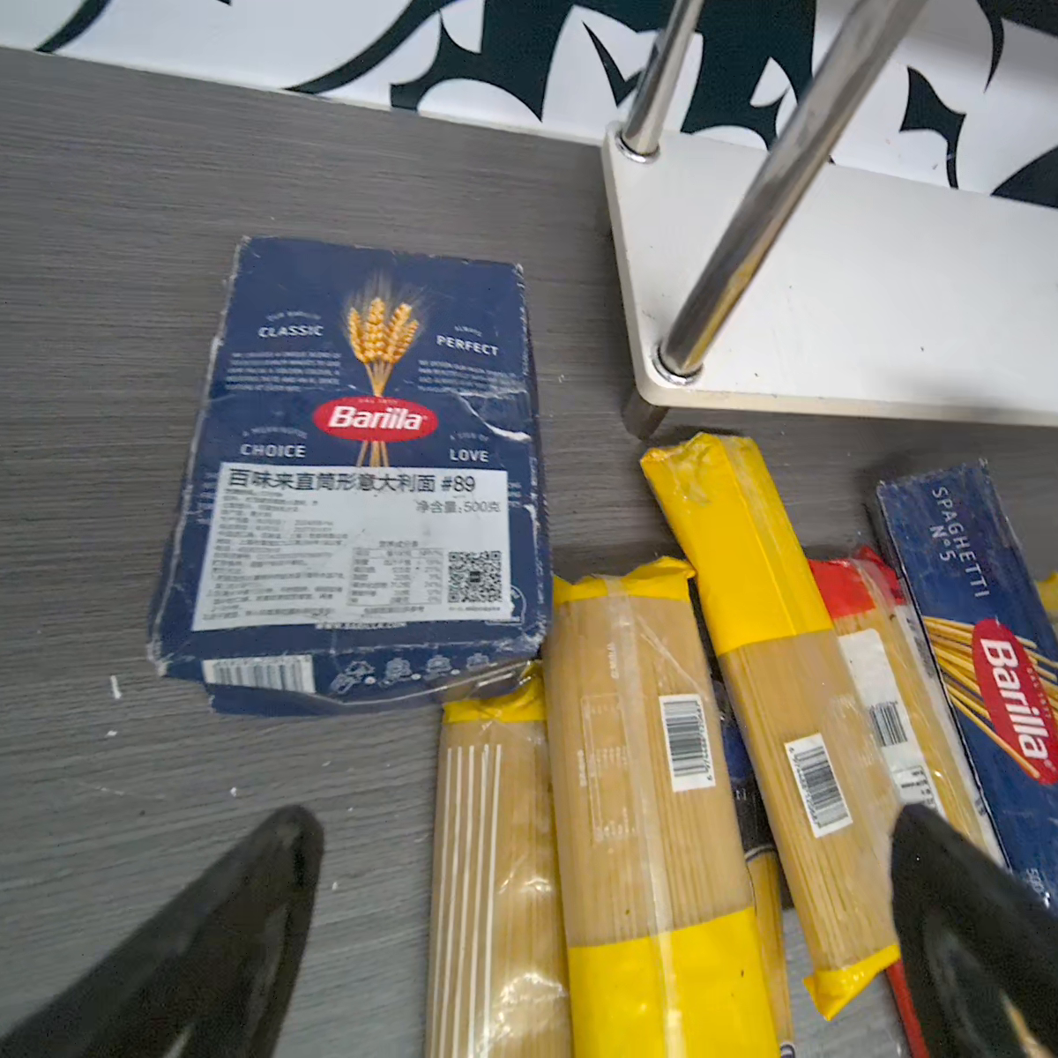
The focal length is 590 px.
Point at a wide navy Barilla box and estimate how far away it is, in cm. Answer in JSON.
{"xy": [354, 585], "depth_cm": 23.3}
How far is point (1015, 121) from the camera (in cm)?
58.0
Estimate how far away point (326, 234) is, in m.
0.377
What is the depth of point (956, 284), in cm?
43.1
